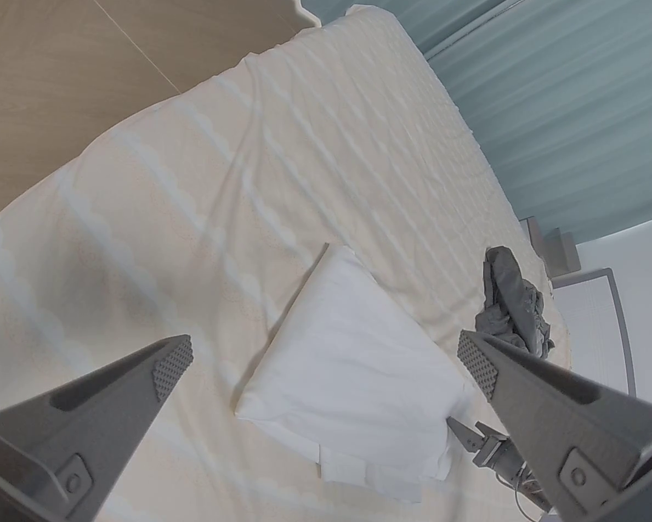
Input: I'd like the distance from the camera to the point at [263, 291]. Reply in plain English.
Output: Looking through the camera, the point at [263, 291] is about 0.286 m away.
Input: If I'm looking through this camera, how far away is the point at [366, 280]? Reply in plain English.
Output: From the viewpoint of this photo, the point at [366, 280] is 0.342 m away.
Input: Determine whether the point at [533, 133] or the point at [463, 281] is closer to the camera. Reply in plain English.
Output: For the point at [533, 133] versus the point at [463, 281], closer to the camera is the point at [463, 281].
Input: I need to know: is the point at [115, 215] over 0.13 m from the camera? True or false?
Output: True
